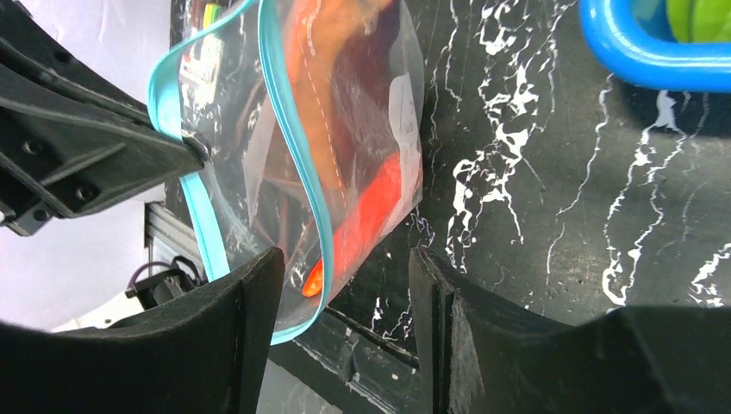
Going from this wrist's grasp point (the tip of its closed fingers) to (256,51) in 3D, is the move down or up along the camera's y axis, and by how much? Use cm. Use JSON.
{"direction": "up", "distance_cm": 8.5}

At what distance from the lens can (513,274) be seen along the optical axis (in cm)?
32.7

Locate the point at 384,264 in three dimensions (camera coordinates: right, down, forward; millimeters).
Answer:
(21, 59, 411)

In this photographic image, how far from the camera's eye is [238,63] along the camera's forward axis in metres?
0.161

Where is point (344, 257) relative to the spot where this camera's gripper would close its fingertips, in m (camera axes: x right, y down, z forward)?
(-0.003, 0.008, 0.051)

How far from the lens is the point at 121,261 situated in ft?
2.437

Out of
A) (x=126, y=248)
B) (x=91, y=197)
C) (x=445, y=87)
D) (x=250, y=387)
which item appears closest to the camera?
(x=250, y=387)

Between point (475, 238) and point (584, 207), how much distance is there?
9.3cm

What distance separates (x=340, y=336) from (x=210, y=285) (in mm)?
386

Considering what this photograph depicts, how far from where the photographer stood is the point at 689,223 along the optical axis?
0.252 metres

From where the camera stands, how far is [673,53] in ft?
0.509

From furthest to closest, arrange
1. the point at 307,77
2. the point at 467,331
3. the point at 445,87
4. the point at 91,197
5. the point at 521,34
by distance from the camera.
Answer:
the point at 445,87
the point at 521,34
the point at 91,197
the point at 307,77
the point at 467,331

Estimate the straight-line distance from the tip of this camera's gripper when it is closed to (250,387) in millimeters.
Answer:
62

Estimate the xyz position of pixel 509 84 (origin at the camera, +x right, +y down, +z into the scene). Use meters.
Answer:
(0.121, -0.106, 0.313)

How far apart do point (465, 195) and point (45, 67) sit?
30.2cm

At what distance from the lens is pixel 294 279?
0.208m

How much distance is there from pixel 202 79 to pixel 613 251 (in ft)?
0.978

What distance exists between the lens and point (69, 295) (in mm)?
679

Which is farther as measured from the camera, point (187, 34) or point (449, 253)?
point (187, 34)

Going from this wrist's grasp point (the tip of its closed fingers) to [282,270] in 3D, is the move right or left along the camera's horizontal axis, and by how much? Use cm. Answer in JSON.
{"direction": "left", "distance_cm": 2.4}

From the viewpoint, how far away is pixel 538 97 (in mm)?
301

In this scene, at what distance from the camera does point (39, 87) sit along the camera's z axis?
163mm

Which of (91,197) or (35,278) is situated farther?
(35,278)

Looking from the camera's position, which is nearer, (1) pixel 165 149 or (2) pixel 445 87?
(1) pixel 165 149

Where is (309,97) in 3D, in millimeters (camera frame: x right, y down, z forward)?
(-25, -51, 167)

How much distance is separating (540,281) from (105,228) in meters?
0.750

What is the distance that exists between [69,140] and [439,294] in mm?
190
